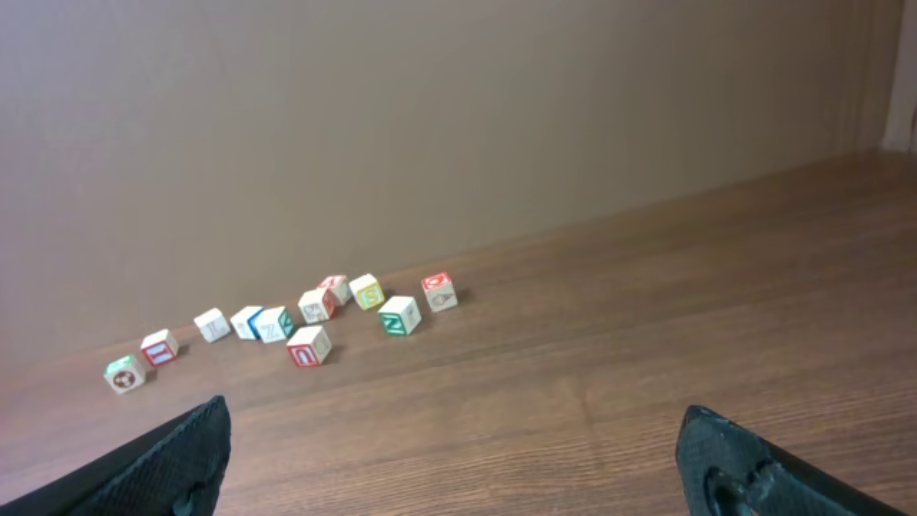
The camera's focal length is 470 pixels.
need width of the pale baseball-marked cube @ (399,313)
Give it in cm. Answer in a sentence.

Measured across, the pale baseball-marked cube @ (399,313) comes to 3.9 cm.

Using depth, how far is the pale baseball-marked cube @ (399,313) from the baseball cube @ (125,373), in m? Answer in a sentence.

From the pale baseball-marked cube @ (399,313) to the baseball cube @ (125,373) it is 0.341 m.

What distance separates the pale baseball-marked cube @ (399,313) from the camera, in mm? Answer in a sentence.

Seen from the camera, the pale baseball-marked cube @ (399,313) lies at a depth of 474 mm.

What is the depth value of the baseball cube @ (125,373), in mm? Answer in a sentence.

The distance between the lens and the baseball cube @ (125,373) is 535 mm.

